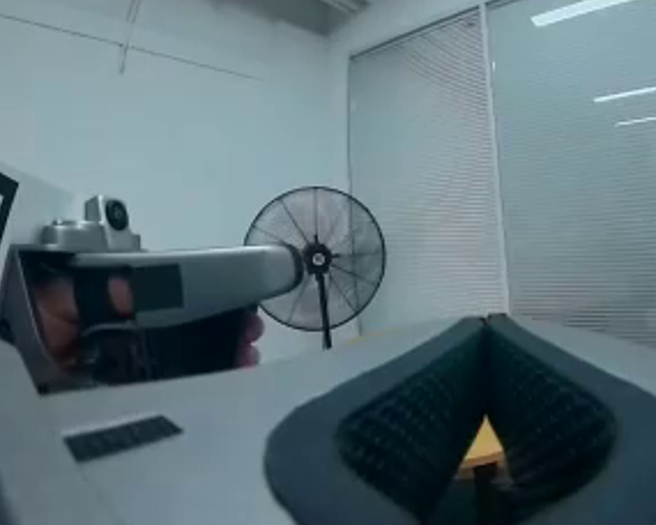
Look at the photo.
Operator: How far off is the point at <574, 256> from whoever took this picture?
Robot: 1.248 m.
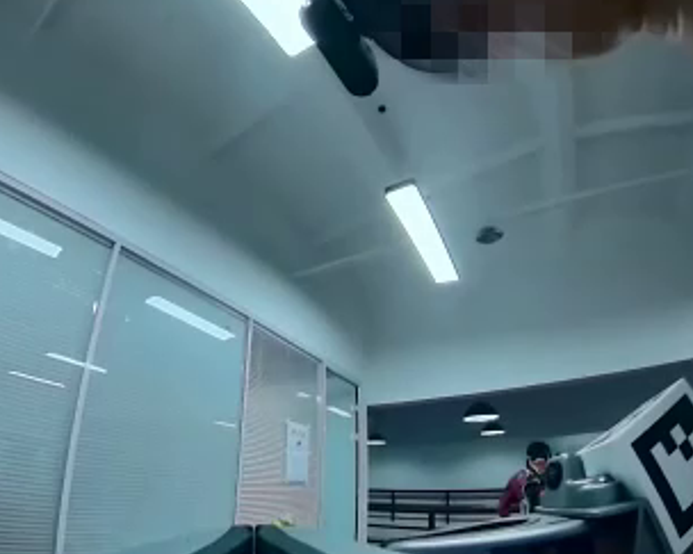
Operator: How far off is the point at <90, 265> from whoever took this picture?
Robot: 1.366 m.
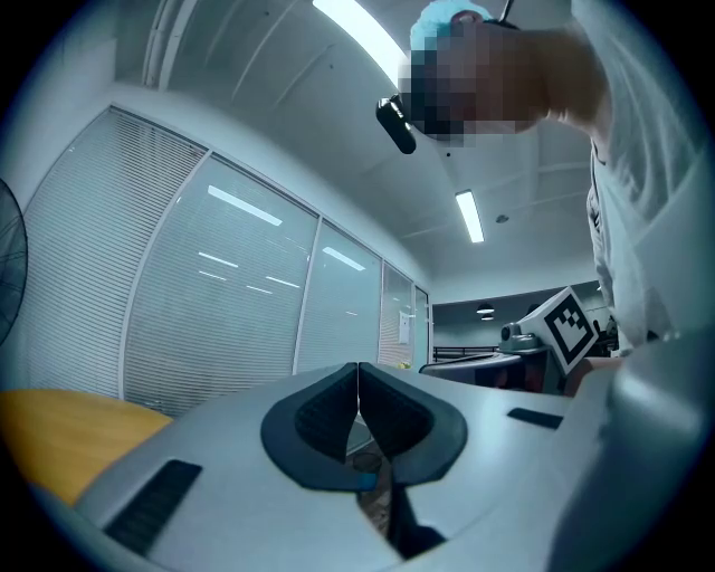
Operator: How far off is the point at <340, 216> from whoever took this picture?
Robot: 1.804 m.
